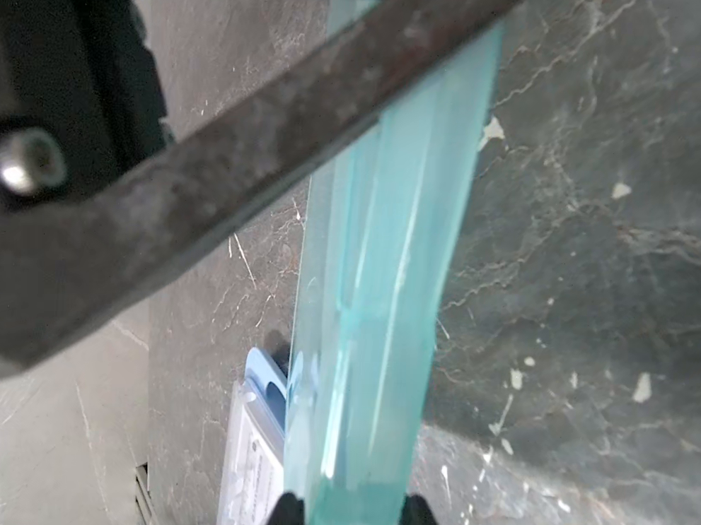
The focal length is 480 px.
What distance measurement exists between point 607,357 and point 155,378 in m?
0.611

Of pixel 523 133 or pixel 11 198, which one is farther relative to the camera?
pixel 523 133

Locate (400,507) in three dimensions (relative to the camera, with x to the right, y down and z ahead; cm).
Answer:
(0.9, 4.2, 8.9)

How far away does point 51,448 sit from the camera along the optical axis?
0.683m

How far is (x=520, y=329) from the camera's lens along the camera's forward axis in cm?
14.4

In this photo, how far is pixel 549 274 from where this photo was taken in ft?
0.443

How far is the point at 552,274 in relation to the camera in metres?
0.134

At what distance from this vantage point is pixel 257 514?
268 millimetres

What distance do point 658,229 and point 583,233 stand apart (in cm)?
1.9

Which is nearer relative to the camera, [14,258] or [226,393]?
[14,258]

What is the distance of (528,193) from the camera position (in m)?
0.141

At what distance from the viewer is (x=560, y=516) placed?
0.439 feet

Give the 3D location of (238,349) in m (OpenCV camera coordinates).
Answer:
(-0.083, 0.060, 0.358)

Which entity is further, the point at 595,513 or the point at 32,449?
the point at 32,449

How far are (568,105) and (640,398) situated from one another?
0.241ft

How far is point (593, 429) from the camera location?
12.5 centimetres

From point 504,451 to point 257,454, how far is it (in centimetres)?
15.7

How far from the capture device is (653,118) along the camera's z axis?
11.0cm

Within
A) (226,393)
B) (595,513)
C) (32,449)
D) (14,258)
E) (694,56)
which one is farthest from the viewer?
(32,449)

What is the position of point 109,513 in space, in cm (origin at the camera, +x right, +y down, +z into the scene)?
(-36.0, 34.9, 73.1)

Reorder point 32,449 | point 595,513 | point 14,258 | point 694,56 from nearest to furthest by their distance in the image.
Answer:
point 14,258, point 694,56, point 595,513, point 32,449

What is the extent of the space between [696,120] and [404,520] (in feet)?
0.328

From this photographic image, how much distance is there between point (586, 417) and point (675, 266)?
44mm
